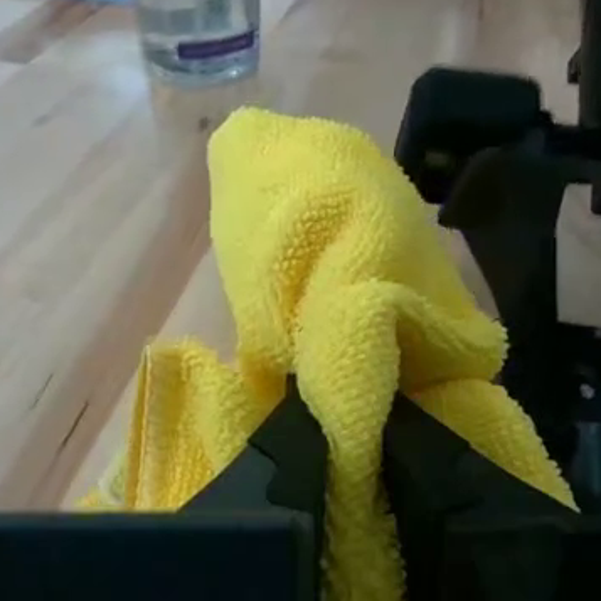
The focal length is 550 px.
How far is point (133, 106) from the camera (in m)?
0.348
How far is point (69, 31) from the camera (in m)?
0.413
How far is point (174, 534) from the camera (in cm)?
3.5
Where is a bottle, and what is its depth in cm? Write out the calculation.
Pixel: (197, 27)
Opposite edges: (142, 40), (258, 40)
Apparent size = 258 - 142 = 116 px
Physical size ≈ 7.5 cm
Depth = focal length * physical size / apparent size = 550 * 7.5 / 116 = 35.6 cm
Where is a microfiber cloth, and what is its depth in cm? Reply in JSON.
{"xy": [359, 317], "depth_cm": 8.4}
